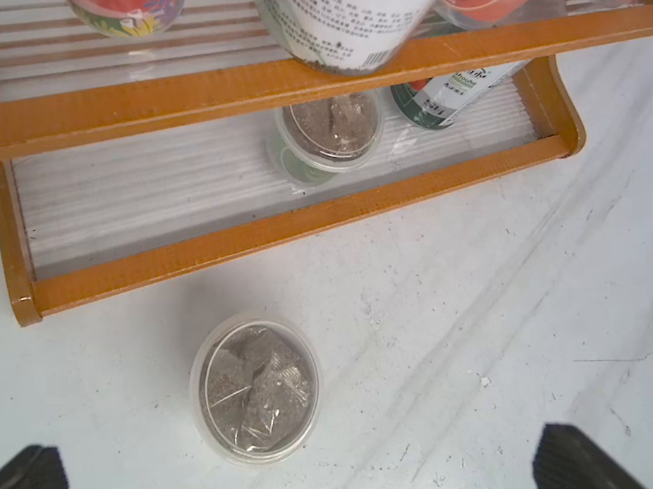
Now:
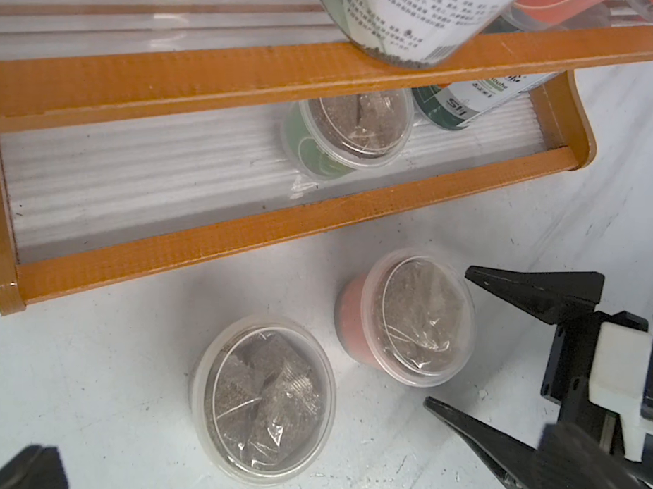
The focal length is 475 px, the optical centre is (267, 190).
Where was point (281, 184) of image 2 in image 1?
[271, 193]
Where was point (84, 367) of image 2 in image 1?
[97, 371]
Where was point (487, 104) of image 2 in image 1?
[462, 101]
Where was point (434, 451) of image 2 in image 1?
[437, 438]
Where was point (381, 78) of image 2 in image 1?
[324, 86]
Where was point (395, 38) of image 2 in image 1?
[330, 50]
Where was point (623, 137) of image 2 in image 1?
[622, 120]
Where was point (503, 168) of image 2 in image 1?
[492, 160]
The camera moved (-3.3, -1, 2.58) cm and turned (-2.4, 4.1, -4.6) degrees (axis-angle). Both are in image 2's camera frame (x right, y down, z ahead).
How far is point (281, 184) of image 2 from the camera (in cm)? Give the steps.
Same point in image 1: (271, 193)
Lens distortion: small
Without the rotation = (271, 193) rotated by (2.4, -4.1, 4.6) degrees = (238, 172)
Parallax in x = 238 - 281 = -43 px
Pixels from centre = 238 - 267 = -29 px
Depth = (focal length * move right - pixels from centre * move ahead) / parallax = (475 * (-3.3) - (-29) * 2.58) / (-43) = (-1567.5 - (-74.82)) / (-43) = -1492.68 / (-43) = 34.7 cm
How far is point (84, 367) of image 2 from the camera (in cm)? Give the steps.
Same point in image 1: (97, 371)
Lens distortion: small, but non-square pixels can throw off triangulation
Depth ≈ 27.5 cm
